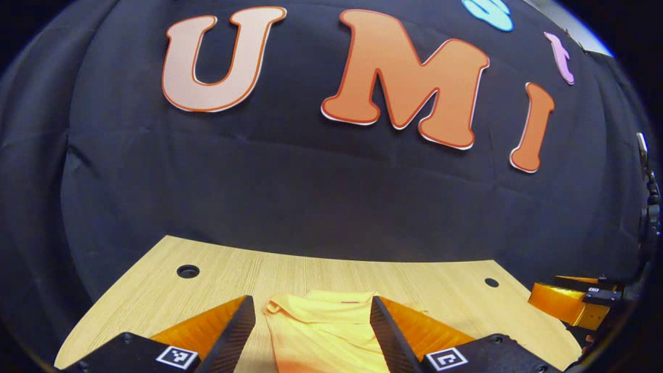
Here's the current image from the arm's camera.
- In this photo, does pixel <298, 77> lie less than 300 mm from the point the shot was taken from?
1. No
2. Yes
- 1.
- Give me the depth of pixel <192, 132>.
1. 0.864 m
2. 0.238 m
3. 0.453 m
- 3.
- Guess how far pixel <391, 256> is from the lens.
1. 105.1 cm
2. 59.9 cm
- 2.
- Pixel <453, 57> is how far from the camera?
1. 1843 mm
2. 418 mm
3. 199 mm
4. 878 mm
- 2.
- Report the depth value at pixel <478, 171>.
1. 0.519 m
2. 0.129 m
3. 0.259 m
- 1.
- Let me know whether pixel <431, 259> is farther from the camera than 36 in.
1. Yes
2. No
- 2.
